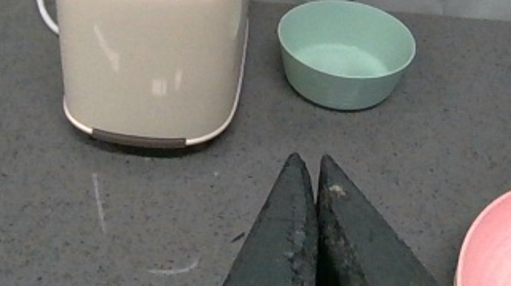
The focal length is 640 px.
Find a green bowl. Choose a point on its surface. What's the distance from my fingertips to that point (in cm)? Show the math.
Where the fingertips would meet: at (307, 177), depth ≈ 10.2 cm
Green bowl: at (347, 53), depth ≈ 60.4 cm
Ahead = object depth - fingertip depth = 60.4 - 10.2 = 50.2 cm
Right of the fingertips ≈ 8.9 cm
Down from the fingertips ≈ -2.7 cm
Straight-line distance = sqrt(ahead^2 + right^2 + down^2) = sqrt(50.2^2 + 8.9^2 + (-2.7)^2) = 51.1 cm
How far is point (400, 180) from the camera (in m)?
0.476
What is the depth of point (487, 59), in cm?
62.3
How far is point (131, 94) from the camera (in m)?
0.441
